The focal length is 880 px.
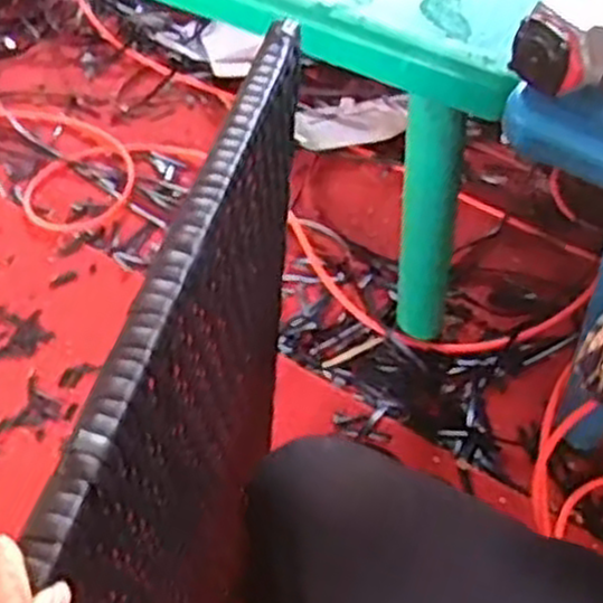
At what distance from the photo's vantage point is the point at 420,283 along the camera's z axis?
1.163 m

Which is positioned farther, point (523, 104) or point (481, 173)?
point (481, 173)

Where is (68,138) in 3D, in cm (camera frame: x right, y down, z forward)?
(-37.6, -26.6, 147.3)

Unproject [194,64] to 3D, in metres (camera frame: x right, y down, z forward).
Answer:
(-0.190, -0.425, 1.598)

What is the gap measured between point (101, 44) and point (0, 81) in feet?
0.633

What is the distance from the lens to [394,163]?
139.5 centimetres

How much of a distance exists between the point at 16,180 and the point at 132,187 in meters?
0.185

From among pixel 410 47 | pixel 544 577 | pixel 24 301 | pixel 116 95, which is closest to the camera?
pixel 544 577

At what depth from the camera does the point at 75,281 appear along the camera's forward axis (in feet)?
4.104

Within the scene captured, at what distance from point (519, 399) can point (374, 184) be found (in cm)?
44.1

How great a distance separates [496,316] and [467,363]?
0.091 m

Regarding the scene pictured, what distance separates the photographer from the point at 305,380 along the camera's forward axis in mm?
1107

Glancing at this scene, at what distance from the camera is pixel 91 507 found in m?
0.858

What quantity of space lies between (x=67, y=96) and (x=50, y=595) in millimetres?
1366

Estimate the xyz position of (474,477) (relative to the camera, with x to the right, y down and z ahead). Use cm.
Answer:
(20.2, 20.4, 101.5)

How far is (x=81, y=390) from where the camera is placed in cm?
113.2

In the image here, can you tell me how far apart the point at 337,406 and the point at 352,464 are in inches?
20.10

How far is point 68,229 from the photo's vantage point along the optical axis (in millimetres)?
1323

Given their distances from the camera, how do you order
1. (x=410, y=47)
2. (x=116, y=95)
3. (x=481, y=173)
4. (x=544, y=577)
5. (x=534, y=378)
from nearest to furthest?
(x=544, y=577), (x=410, y=47), (x=534, y=378), (x=481, y=173), (x=116, y=95)

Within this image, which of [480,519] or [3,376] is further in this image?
[3,376]

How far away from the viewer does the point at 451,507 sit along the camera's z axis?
1.801 feet

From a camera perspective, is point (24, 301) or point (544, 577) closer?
point (544, 577)

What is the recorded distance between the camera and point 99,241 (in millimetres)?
1303
